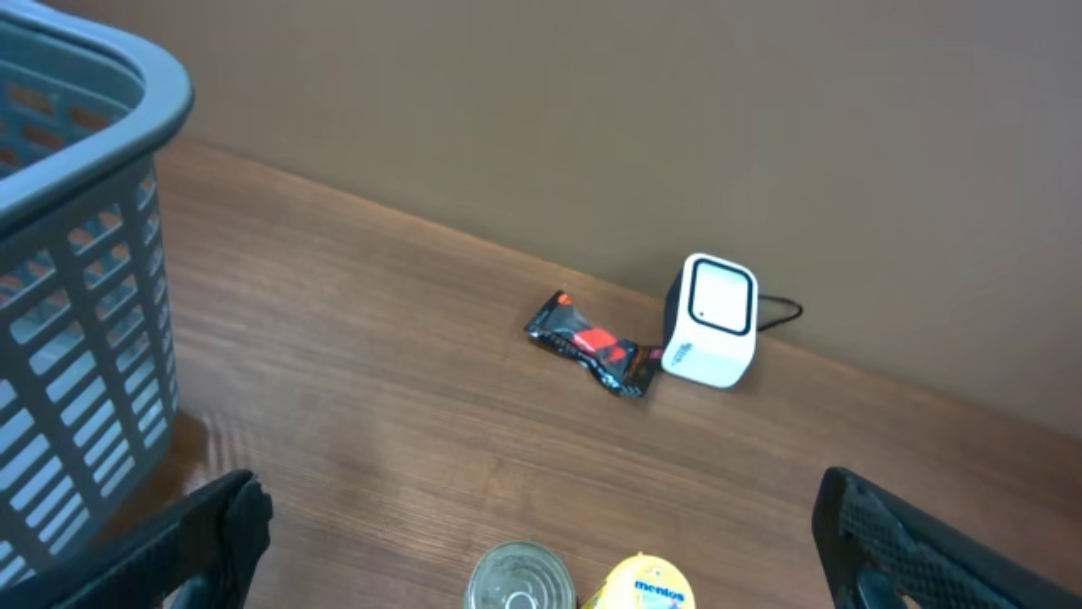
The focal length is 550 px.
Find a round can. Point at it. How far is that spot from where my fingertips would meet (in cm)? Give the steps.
Where the fingertips would meet: pixel (536, 500), depth ≈ 9.5 cm
Round can: pixel (519, 581), depth ≈ 38.0 cm
Ahead = object depth − fingertip depth = 38.0 − 9.5 = 28.5 cm
Right of the fingertips ≈ -1.5 cm
Down from the fingertips ≈ 15.8 cm
Distance = √(ahead² + right² + down²) = √(28.5² + (-1.5)² + 15.8²) = 32.6 cm
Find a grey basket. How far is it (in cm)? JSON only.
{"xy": [95, 90], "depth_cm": 28.1}
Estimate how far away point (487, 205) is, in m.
0.668
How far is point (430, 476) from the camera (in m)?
0.451
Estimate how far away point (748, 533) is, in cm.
48.9
